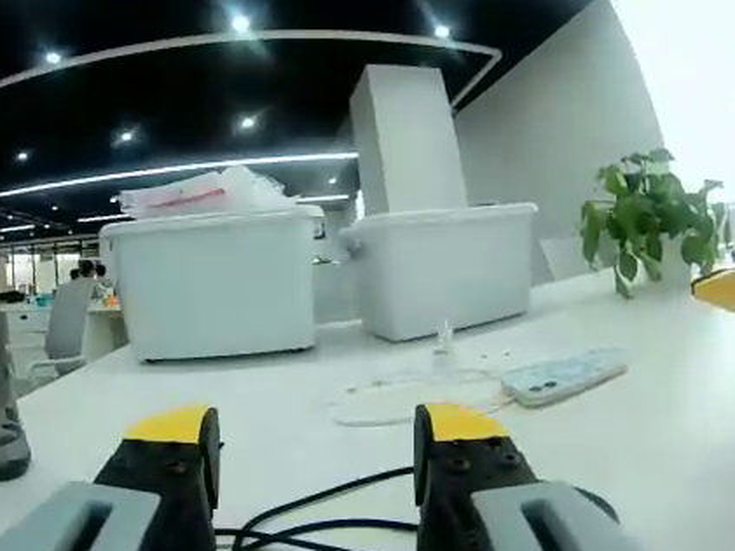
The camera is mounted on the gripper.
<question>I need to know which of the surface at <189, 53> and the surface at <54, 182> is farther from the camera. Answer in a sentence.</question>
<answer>Comparing how far the surface at <189, 53> and the surface at <54, 182> are from the camera, the farther is the surface at <54, 182>.</answer>
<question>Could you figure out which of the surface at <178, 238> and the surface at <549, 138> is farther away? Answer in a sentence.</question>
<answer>From the camera's viewpoint, the farther of the surface at <178, 238> and the surface at <549, 138> is the surface at <549, 138>.</answer>
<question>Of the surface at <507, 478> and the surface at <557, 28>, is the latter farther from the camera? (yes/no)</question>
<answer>yes</answer>
